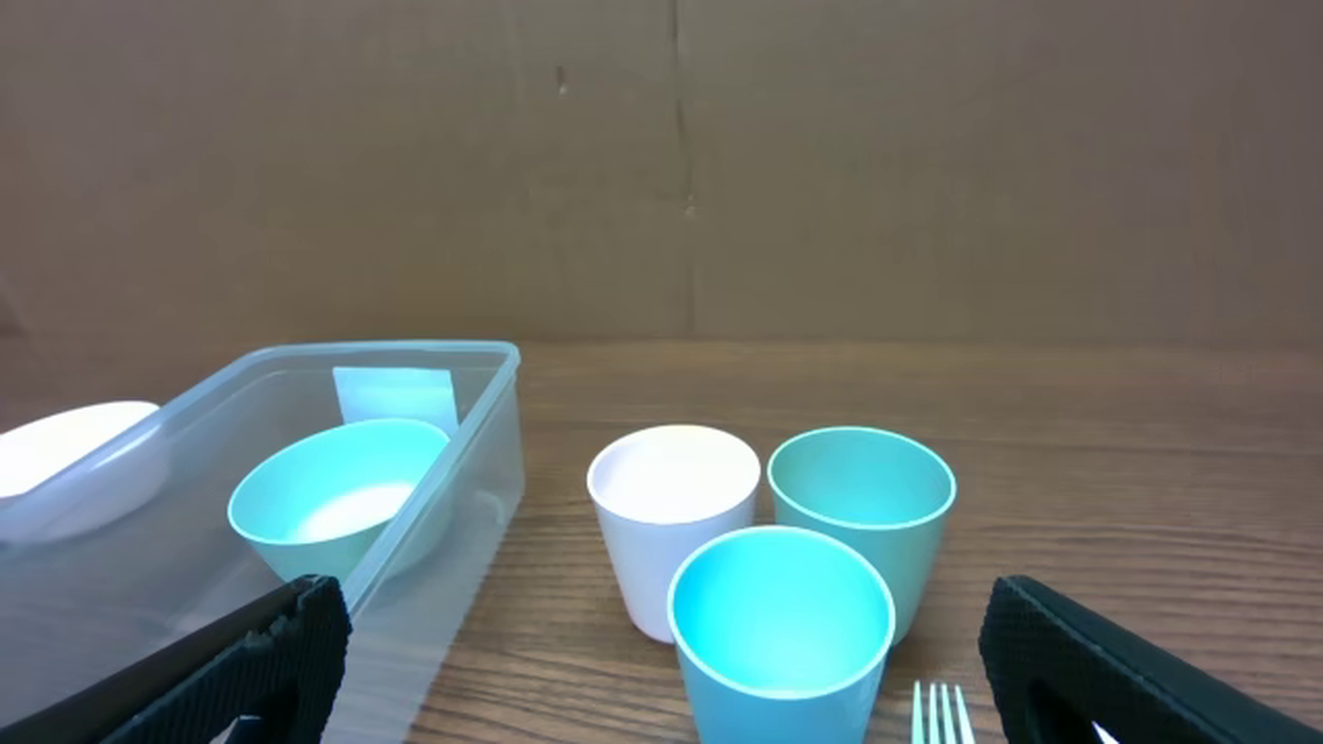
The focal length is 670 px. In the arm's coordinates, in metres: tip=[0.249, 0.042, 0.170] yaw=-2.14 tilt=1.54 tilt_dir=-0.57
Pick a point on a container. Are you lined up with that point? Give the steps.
Container: at (112, 590)
Spot straight below the gripper: below the picture
Gap right in the picture ≈ -0.276 m
Gap up in the picture ≈ 0.169 m
Picture right, in the arm's axes = (cos(yaw), sin(yaw)) = (cos(-2.14), sin(-2.14)) = (-0.539, -0.842)
Picture up, in the arm's axes = (-sin(yaw), cos(yaw)) = (0.842, -0.539)
Move = gap right * picture right + gap up * picture up = -0.276 * (-0.539, -0.842) + 0.169 * (0.842, -0.539) = (0.291, 0.141) m
Target = tip + move = (0.249, 0.042) + (0.291, 0.141) = (0.540, 0.183) m
Distance to move = sqrt(0.291^2 + 0.141^2) = 0.323 m
Lined up (within 0.02 m)? 0.323 >= 0.02, so no
